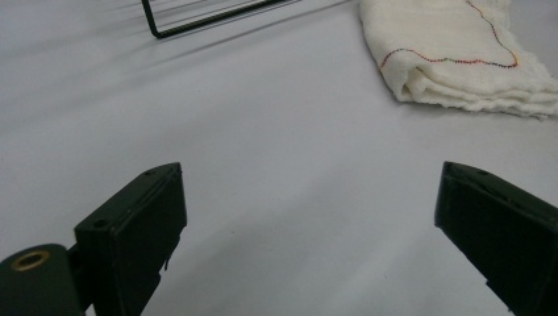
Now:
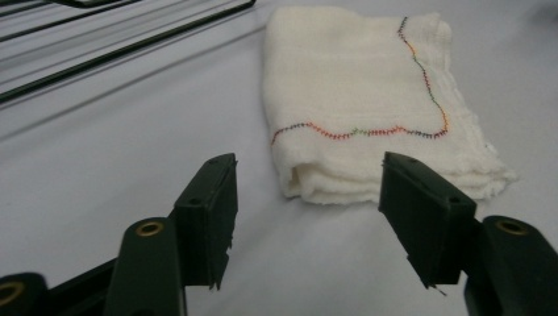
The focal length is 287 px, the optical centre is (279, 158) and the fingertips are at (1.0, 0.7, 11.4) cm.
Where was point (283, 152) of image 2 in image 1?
[397, 63]
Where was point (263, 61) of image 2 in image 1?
[361, 17]
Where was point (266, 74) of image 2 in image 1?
[367, 23]
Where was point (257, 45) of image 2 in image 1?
[350, 9]
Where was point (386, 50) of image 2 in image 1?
[459, 10]
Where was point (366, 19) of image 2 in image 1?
out of view
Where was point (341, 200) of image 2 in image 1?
[443, 102]
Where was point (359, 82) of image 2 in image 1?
[443, 28]
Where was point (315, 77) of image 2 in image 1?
[407, 23]
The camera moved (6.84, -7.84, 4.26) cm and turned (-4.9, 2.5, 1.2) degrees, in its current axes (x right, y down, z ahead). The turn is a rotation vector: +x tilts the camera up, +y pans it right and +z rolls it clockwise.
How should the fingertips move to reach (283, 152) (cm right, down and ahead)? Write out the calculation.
In image 1: (397, 63)
Lens distortion: small
With the camera's turn undone = (397, 63) rotated by (4.9, -2.5, -1.2) degrees = (384, 34)
Disparity in y = 34 - 152 = -118 px
Pixels from centre = 34 - 158 = -124 px
Depth = (focal length × move down - pixels from centre × move ahead) / disparity = (287 × (-7.84) - (-124) × 4.26) / (-118) = (-2250.08 - (-528.24)) / (-118) = -1721.84 / (-118) = 14.6 cm
Right of the camera = (x - centre x) × depth / focal length = (283 - 279) × 14.6 / 287 = 0.2 cm
Down from the camera = (y - centre y) × depth / focal length = (152 - 158) × 14.6 / 287 = -0.3 cm
From the fingertips = (right, down, depth) - fingertips = (0.2, -0.3, 14.6) - (1.0, 0.7, 11.4) = (-0.8, -1.0, 3.2) cm
Is that point where the fingertips would close? no
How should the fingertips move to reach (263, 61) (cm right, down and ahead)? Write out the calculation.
In image 1: (361, 17)
Lens distortion: small
With the camera's turn undone = (361, 17) rotated by (4.9, -2.5, -1.2) degrees = (348, -15)
Disparity in x = 348 - 263 = 85 px
Pixels from centre = 348 - 279 = 69 px
Depth = (focal length × move right - pixels from centre × move ahead) / disparity = (287 × 6.84 - 69 × 4.26) / 85 = (1963.08 - 293.94) / 85 = 1669.14 / 85 = 19.6 cm
Right of the camera = (x - centre x) × depth / focal length = (263 - 279) × 19.6 / 287 = -1.1 cm
Down from the camera = (y - centre y) × depth / focal length = (61 - 158) × 19.6 / 287 = -6.6 cm
From the fingertips = (right, down, depth) - fingertips = (-1.1, -6.6, 19.6) - (1.0, 0.7, 11.4) = (-2.1, -7.3, 8.2) cm
Is that point where the fingertips would close? no
